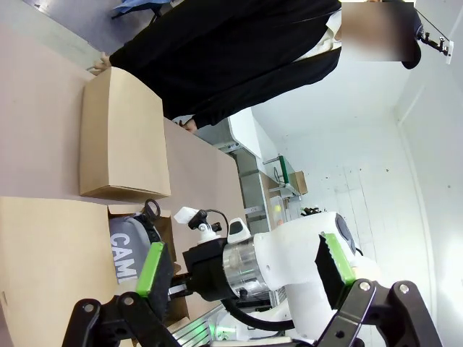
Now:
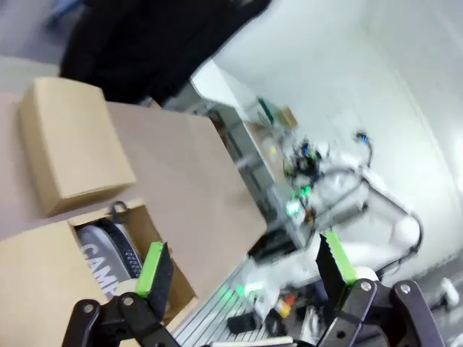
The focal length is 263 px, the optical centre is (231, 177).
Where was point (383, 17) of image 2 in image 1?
[415, 111]
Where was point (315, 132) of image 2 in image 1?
[320, 202]
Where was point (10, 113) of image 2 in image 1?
[76, 87]
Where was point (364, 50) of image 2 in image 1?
[389, 138]
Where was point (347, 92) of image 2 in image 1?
[361, 173]
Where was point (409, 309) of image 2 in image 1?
on the gripper
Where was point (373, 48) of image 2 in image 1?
[398, 137]
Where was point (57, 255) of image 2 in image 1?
[89, 234]
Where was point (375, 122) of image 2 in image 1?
[379, 208]
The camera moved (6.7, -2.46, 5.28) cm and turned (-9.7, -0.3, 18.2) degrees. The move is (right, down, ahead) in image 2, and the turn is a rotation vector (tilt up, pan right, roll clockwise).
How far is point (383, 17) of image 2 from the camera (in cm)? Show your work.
Match in image 1: (415, 111)
Lens distortion: too large to triangulate
Depth by eye ≈ 222.8 cm
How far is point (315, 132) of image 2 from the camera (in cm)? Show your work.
Match in image 1: (320, 202)
Lens distortion: small
Without the rotation = (320, 202) rotated by (9.7, 0.3, -18.2) degrees = (319, 129)
Disparity in x = 319 − 315 = 4 px, too small to triangulate
Depth by eye ≈ 318.8 cm
